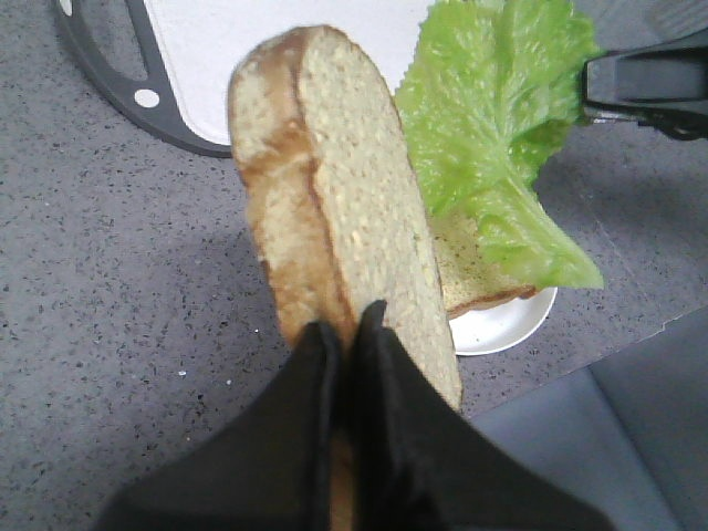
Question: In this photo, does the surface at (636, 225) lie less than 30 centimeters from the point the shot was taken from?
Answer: no

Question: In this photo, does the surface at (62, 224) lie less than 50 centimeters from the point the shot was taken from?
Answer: yes

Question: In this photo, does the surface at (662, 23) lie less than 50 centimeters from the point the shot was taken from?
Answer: no

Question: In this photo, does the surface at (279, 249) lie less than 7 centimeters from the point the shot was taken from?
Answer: no

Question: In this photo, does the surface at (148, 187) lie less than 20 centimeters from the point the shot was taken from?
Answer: no

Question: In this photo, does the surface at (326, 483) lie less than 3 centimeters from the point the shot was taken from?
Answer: no

